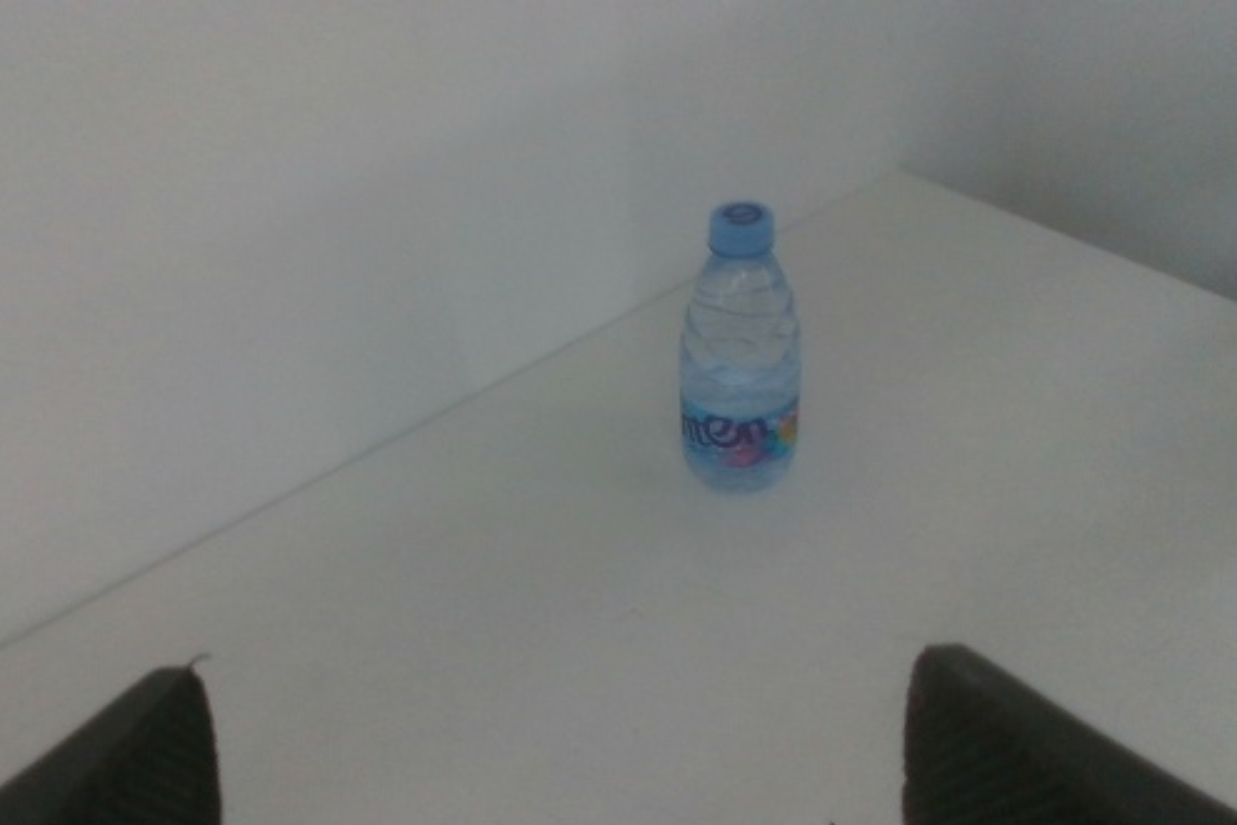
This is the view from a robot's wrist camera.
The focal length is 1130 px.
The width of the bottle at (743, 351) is 2.4 inches.
